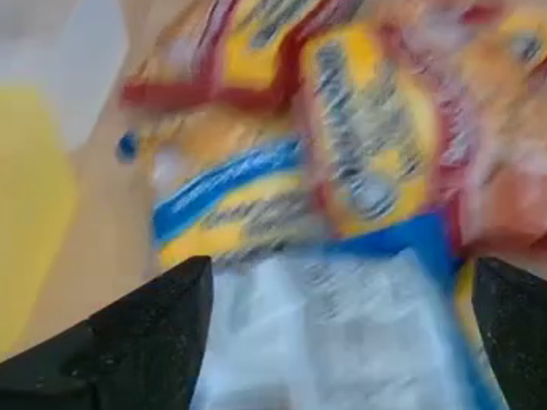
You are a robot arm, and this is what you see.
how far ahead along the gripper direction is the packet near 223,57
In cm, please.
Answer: 21.1
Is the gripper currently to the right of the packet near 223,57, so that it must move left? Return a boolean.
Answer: True
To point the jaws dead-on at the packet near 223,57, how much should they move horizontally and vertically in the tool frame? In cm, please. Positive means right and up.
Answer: (-5.2, 2.5)
